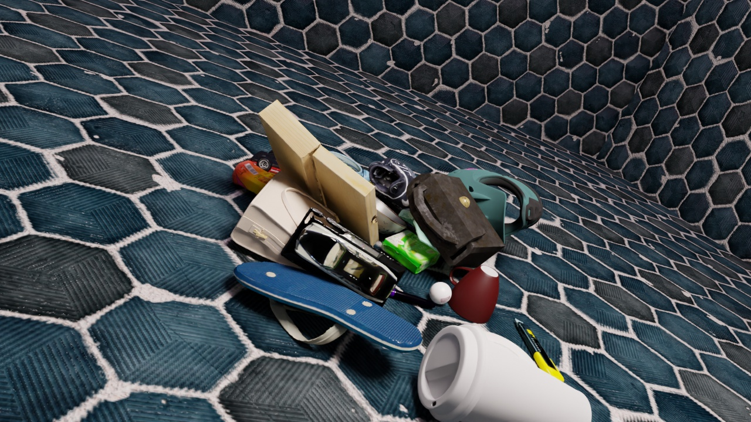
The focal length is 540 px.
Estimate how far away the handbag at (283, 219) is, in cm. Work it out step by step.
Edges: (306, 193), (257, 255)
True size ≈ 13.9 cm
Size in pixels = sqrt((306 - 257)^2 + (255 - 193)^2) = 79 px
Distance = focal length * true size / size in pixels = 540 * 13.9 / 79 = 95.0 cm
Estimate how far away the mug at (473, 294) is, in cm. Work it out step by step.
Edges: (482, 264), (482, 323)
True size ≈ 11.1 cm
Size in pixels = 323 - 264 = 59 px
Distance = focal length * true size / size in pixels = 540 * 11.1 / 59 = 101.6 cm
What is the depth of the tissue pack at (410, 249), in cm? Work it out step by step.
Edges: (390, 236), (430, 266)
True size ≈ 10.3 cm
Size in pixels = sqrt((430 - 390)^2 + (266 - 236)^2) = 50 px
Distance = focal length * true size / size in pixels = 540 * 10.3 / 50 = 111.2 cm
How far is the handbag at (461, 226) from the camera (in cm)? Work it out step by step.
Edges: (420, 174), (481, 263)
True size ≈ 21.3 cm
Size in pixels = sqrt((481 - 420)^2 + (263 - 174)^2) = 108 px
Distance = focal length * true size / size in pixels = 540 * 21.3 / 108 = 106.5 cm
